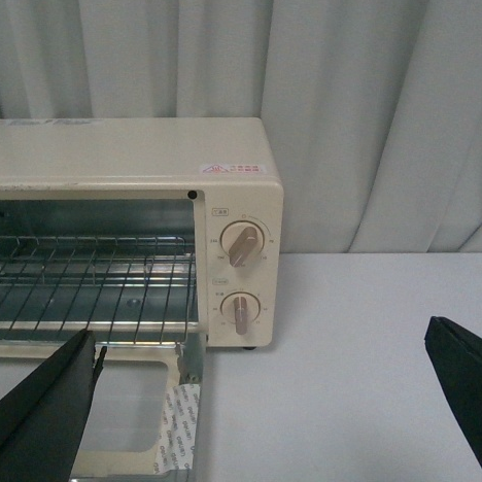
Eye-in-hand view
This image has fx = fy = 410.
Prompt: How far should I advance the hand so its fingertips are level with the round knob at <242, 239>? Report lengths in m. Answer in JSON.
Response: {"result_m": 0.216}

